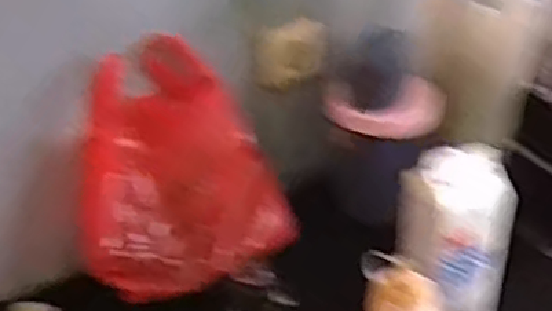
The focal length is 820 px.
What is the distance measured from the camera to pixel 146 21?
1.04 m

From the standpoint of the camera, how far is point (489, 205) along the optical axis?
872 millimetres

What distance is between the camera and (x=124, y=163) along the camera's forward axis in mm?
998

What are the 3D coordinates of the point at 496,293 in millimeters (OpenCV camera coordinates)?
(251, 159, 937)

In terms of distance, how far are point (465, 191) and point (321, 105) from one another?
322 mm

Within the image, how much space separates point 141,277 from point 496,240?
424 mm

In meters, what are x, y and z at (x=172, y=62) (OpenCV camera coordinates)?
(-0.122, -0.108, 0.979)

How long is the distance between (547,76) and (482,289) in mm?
292

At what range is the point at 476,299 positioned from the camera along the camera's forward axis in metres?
0.93

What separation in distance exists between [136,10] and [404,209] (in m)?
0.40

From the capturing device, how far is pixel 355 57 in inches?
44.21

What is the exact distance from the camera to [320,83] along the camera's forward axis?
3.708ft

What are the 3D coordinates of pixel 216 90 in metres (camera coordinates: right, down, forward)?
(-0.073, -0.078, 1.009)

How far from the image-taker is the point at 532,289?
3.438 ft

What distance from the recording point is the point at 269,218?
105.8 centimetres

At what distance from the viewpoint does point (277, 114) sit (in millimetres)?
1130

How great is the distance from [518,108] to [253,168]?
0.35 m
